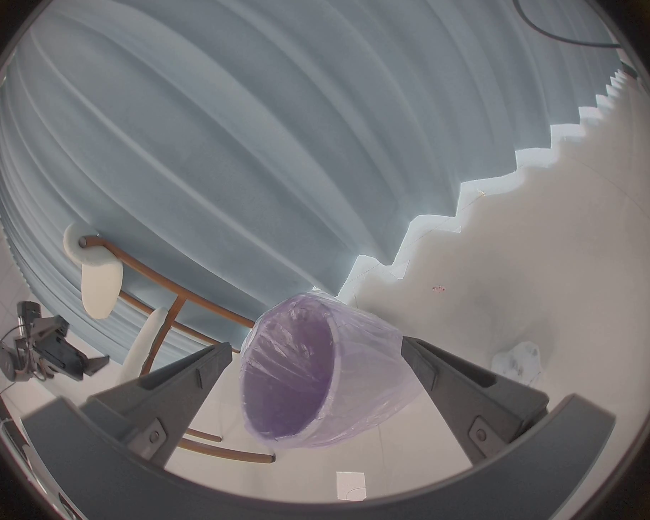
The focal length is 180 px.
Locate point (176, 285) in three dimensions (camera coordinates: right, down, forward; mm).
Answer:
(-459, 81, 468)

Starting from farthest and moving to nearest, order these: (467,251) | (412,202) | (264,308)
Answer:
(264,308), (412,202), (467,251)

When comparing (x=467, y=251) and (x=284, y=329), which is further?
(x=467, y=251)

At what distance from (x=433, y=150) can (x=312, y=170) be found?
10.49 inches

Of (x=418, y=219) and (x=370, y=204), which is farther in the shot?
(x=418, y=219)

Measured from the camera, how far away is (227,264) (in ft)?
1.64

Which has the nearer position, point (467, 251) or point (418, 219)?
point (467, 251)

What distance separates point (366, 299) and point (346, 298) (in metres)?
0.07

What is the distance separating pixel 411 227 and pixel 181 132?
24.90 inches

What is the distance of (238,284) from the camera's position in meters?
0.53

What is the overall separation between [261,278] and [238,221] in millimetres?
230

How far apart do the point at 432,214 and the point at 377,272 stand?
0.762ft

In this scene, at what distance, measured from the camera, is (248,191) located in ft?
1.25

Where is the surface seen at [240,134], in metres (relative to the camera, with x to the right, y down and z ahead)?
(-0.174, -0.260, 0.313)

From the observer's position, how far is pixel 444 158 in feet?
1.13

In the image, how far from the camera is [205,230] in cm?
44.6

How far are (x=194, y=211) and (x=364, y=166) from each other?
0.45 meters

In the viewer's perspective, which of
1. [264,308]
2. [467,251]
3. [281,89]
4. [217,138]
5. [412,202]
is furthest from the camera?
[264,308]

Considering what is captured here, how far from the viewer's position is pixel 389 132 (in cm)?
33.0

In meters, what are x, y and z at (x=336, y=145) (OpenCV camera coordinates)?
(0.024, -0.231, 0.334)

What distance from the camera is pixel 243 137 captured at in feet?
1.06

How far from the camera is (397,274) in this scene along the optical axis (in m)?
0.49

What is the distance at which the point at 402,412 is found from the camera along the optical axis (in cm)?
28.4
